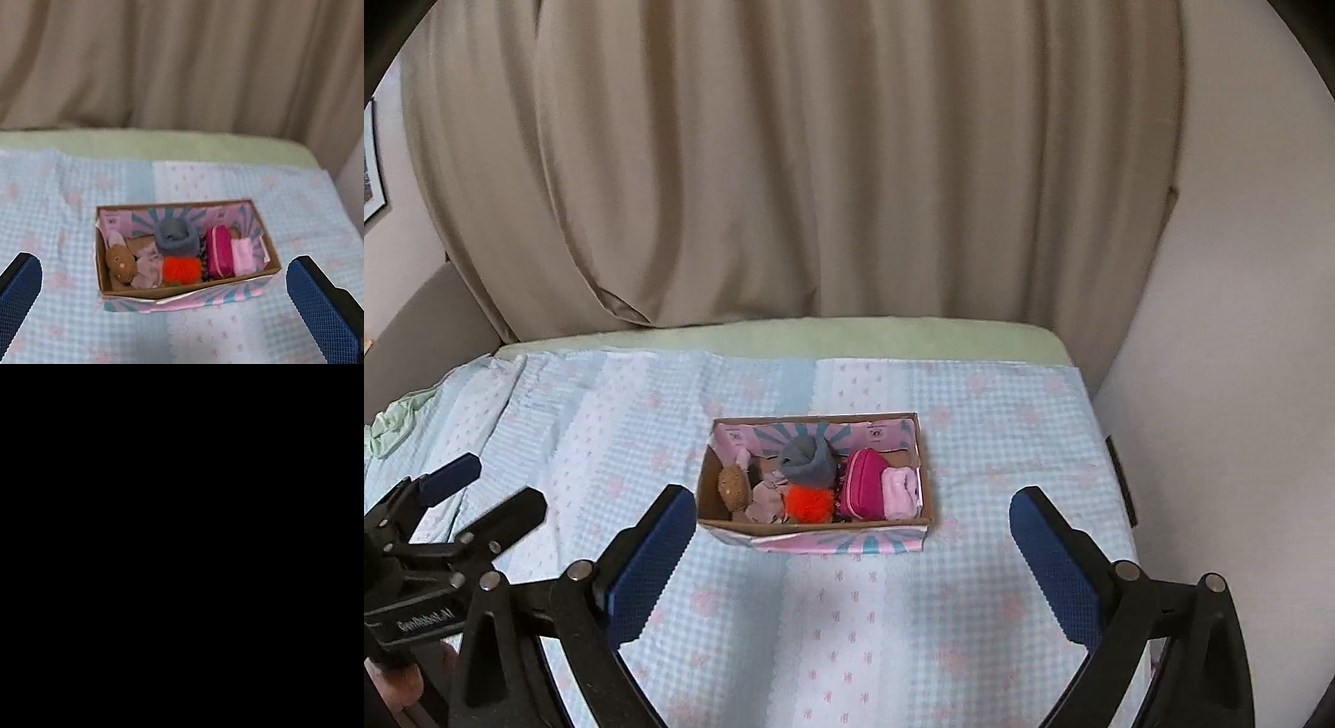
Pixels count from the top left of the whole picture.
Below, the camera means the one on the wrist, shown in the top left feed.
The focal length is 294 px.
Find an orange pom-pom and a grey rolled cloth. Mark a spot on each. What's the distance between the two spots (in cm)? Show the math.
Orange pom-pom: at (182, 269), depth ≈ 52.4 cm
Grey rolled cloth: at (175, 237), depth ≈ 55.8 cm
Gap in the image plane ≈ 5.6 cm
Depth gap = 55.8 - 52.4 = 3.4 cm
Straight-line distance = sqrt(gap in the image plane^2 + depth gap^2) = sqrt(5.6^2 + 3.4^2) = 6.6 cm
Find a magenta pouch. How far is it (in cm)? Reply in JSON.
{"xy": [220, 258], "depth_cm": 54.1}
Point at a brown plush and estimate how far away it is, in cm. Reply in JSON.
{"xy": [120, 262], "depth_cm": 52.6}
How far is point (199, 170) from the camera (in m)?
0.843
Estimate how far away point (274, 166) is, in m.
0.896
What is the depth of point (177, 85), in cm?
76.6
